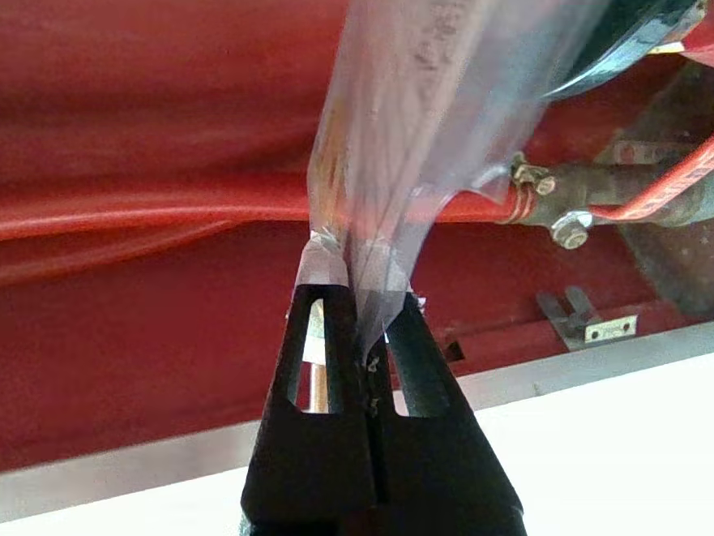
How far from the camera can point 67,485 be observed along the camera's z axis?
21.0 centimetres

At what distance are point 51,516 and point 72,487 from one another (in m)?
0.013

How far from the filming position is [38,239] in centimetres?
26.6

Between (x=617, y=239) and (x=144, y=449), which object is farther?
(x=617, y=239)

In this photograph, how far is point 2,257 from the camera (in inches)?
10.27

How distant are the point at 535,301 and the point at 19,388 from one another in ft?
1.046

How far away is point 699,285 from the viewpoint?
40.1 cm

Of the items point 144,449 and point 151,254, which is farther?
point 151,254

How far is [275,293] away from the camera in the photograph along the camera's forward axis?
310 millimetres

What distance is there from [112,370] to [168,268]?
0.218 feet

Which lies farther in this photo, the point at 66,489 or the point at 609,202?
the point at 609,202

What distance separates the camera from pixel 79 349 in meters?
0.257

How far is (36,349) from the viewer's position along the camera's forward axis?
0.251 m

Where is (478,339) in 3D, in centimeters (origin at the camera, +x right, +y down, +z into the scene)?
(7.5, 4.5, 33.8)

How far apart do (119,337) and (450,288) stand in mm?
211

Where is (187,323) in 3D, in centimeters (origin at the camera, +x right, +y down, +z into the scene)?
(-9.4, 3.1, 28.2)

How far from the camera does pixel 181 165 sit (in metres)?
0.270
